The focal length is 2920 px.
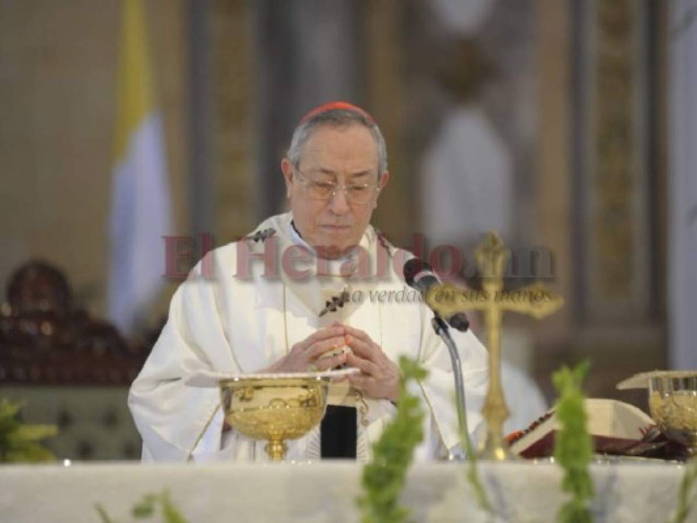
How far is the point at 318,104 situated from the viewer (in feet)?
56.0

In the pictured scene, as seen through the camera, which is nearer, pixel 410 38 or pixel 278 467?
pixel 278 467

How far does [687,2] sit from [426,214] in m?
3.42

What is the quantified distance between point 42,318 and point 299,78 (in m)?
6.47

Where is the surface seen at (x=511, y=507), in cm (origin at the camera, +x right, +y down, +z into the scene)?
(25, 38, 446)

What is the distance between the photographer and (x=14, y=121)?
16.4 m

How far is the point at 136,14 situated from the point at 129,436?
17.9 ft

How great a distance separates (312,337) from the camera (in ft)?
22.9

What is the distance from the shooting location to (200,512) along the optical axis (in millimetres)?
4465

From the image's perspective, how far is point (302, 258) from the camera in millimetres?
8281

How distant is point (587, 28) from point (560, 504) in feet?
43.3

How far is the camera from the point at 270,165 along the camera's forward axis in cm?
1709

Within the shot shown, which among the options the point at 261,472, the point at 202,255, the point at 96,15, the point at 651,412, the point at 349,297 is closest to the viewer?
the point at 261,472

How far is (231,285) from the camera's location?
8.24 meters

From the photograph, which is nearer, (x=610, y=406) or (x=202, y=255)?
(x=610, y=406)

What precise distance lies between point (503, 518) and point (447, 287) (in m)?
0.66

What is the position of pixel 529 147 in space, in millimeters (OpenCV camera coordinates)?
(1095, -690, 17625)

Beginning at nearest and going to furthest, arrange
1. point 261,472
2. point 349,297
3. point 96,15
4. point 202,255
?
point 261,472 < point 349,297 < point 202,255 < point 96,15

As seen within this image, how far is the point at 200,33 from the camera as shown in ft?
55.5

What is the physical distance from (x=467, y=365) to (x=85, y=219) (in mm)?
8801

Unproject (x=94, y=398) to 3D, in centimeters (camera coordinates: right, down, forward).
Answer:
(-96, 51, 1098)

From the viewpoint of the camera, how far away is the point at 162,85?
16734mm

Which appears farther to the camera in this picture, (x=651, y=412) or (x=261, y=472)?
(x=651, y=412)
